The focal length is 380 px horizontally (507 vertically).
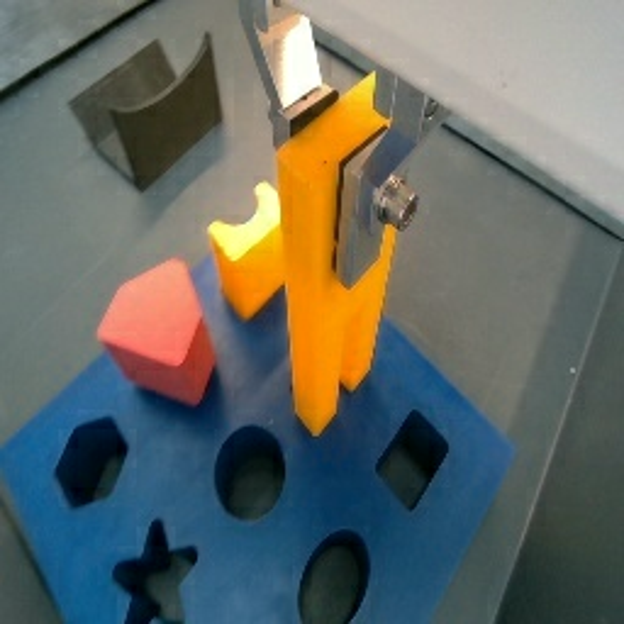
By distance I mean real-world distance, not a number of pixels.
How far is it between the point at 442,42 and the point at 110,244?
0.363 metres

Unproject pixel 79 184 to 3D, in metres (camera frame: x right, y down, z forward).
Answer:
(-0.238, -0.103, 0.398)

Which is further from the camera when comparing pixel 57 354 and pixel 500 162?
pixel 500 162

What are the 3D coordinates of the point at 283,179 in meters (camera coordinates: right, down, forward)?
(-0.007, -0.034, 0.126)

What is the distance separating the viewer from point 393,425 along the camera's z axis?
0.787ft

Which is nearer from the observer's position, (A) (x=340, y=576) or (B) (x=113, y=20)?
(A) (x=340, y=576)

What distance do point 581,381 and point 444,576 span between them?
18.7 cm

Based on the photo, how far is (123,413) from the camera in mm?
243

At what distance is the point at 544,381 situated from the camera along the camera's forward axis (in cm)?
30.6

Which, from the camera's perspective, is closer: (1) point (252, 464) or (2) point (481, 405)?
(1) point (252, 464)

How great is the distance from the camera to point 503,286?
344 mm

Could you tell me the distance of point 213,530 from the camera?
0.215 meters

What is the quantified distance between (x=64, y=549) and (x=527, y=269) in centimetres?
39.2

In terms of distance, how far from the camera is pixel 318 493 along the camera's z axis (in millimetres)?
223

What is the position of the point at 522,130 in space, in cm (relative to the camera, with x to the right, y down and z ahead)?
(3.8, -2.4, 6.7)

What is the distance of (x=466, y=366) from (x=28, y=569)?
1.090 ft

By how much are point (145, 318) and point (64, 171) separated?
282mm

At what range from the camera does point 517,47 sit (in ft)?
0.200

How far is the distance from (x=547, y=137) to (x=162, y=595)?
27.0 cm

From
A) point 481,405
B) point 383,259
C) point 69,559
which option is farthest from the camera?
point 481,405

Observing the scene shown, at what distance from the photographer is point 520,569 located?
0.247m

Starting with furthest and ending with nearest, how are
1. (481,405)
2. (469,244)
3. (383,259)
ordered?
(469,244) → (481,405) → (383,259)

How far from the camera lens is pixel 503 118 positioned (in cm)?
6.8
